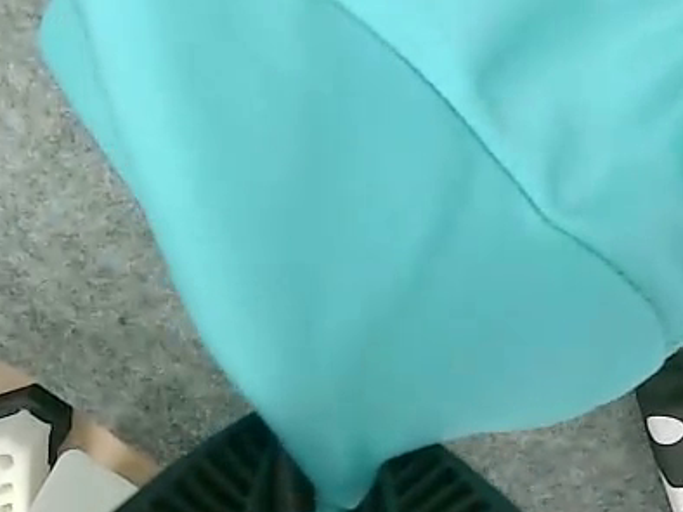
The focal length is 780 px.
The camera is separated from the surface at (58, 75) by 19.9 centimeters.
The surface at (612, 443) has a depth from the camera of 23.6 centimeters.
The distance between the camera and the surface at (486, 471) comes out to 24.1 centimeters.
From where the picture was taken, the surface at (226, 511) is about 10.3 centimeters away.
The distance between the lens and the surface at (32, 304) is 22.5 centimeters.
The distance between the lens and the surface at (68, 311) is 22.5 centimeters.
